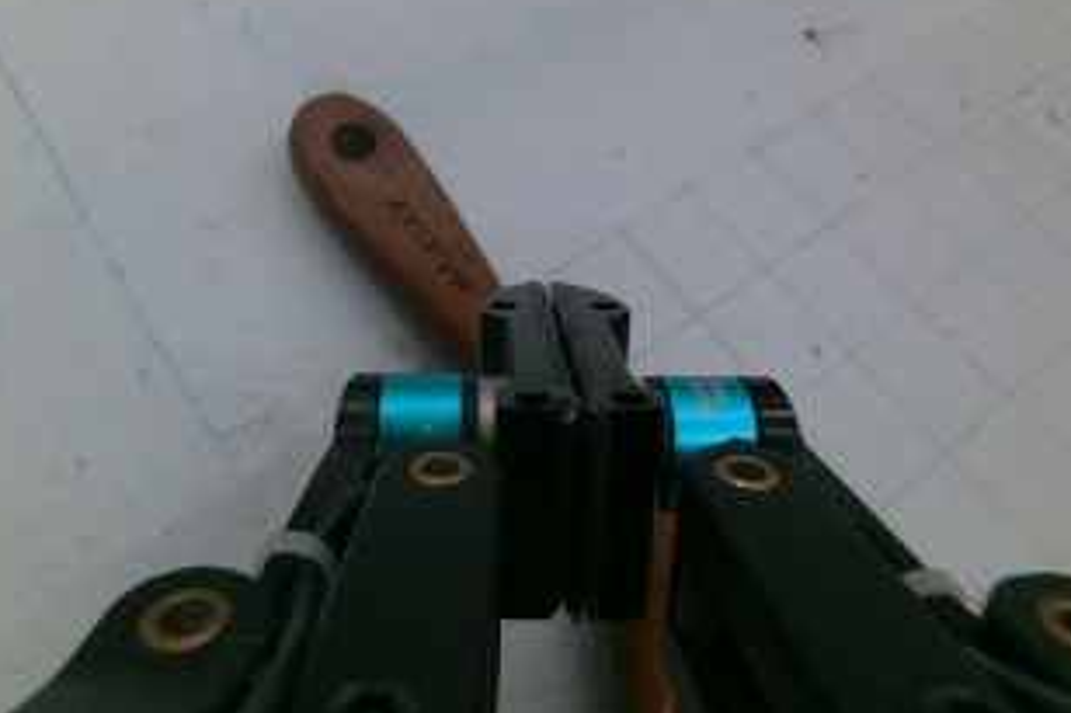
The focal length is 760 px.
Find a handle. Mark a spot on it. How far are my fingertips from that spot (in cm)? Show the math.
Where the fingertips would meet: pixel (537, 362), depth ≈ 11.4 cm
Handle: pixel (373, 186), depth ≈ 14.5 cm
Ahead = object depth - fingertip depth = 14.5 - 11.4 = 3.1 cm
Right of the fingertips ≈ -2.9 cm
Down from the fingertips ≈ -3.2 cm
Straight-line distance = √(ahead² + right² + down²) = √(3.1² + (-2.9)² + (-3.2)²) = 5.3 cm
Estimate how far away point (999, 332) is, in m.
0.152
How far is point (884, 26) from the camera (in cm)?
19.2
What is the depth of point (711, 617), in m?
0.068
